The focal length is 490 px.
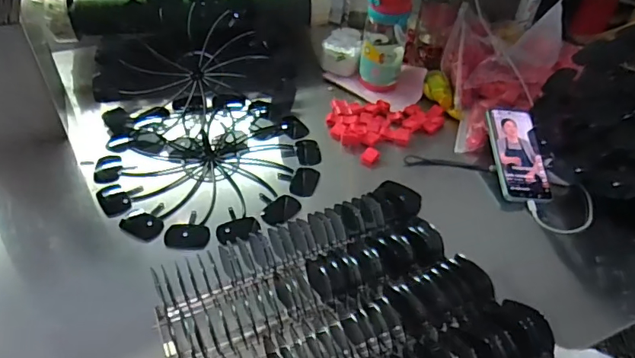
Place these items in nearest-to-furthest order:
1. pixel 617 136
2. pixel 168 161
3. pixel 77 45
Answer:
1. pixel 617 136
2. pixel 168 161
3. pixel 77 45

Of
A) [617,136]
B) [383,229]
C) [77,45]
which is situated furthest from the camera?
[77,45]

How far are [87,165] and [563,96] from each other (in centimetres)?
77.8

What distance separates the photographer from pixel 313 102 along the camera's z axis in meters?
0.87

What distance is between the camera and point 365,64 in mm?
894

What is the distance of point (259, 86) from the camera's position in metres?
0.89

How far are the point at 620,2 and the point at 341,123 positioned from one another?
0.69 metres

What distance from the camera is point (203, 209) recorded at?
686 mm

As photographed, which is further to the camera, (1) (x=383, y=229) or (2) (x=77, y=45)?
(2) (x=77, y=45)

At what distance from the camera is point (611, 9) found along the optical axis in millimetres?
1024

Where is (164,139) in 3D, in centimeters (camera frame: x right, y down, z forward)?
(-24.5, -6.3, 78.9)

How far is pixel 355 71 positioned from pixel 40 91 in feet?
1.71

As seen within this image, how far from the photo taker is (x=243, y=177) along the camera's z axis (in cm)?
73.1

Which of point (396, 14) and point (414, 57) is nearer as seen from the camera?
point (396, 14)

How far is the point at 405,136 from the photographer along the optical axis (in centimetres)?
80.2

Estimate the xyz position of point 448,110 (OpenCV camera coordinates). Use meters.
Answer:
(0.226, -0.117, 0.846)

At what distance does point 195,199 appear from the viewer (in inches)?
27.51

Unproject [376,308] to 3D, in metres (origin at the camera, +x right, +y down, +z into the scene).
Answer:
(0.065, 0.143, 0.545)

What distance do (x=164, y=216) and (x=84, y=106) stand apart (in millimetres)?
415

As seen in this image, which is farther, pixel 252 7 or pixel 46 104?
pixel 252 7

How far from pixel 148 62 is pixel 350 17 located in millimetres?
381

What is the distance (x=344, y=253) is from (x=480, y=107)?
40.4 centimetres

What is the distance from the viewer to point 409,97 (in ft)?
2.90
